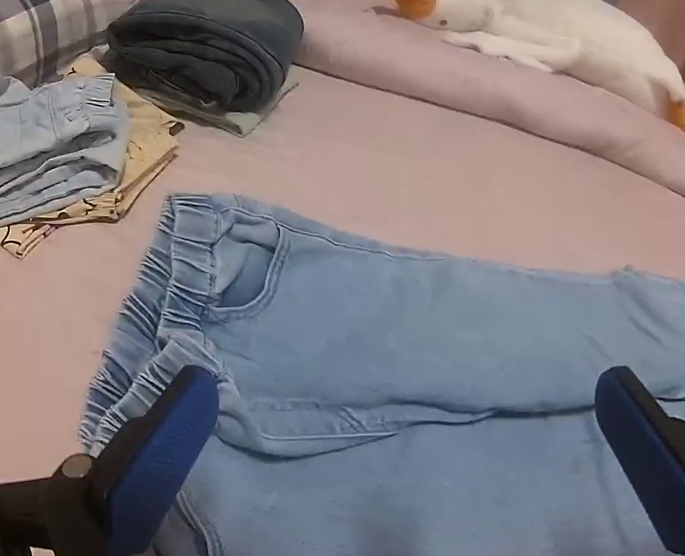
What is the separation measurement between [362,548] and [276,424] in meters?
0.084

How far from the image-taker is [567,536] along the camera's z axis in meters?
0.222

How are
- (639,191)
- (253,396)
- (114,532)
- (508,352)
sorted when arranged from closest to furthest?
1. (114,532)
2. (253,396)
3. (508,352)
4. (639,191)

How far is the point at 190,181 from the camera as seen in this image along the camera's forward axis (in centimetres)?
39.7

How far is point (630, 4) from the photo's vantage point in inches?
42.45

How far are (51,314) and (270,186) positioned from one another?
23.2 centimetres

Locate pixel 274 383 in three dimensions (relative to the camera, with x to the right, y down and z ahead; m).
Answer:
(-0.042, 0.064, 0.266)

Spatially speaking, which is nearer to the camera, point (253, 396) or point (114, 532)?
point (114, 532)

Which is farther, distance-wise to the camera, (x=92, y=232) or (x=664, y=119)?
(x=664, y=119)

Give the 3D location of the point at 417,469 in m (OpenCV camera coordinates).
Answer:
(0.041, 0.115, 0.248)

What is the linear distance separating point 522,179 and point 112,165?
1.536 ft

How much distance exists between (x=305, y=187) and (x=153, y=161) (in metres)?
0.149

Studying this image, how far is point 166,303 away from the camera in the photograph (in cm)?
24.7

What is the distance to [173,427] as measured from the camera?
3.73 inches

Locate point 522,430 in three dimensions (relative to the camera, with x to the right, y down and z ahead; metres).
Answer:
(0.119, 0.106, 0.276)

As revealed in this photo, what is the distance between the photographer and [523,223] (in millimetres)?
458

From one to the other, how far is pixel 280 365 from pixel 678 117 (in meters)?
0.976

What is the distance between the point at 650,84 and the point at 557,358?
0.771m

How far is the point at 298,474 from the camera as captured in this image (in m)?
0.234

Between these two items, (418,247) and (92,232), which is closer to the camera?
(92,232)

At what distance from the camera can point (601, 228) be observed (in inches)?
19.26

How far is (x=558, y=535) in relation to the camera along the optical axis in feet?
0.731

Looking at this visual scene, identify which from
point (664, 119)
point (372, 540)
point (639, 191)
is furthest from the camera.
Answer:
point (664, 119)
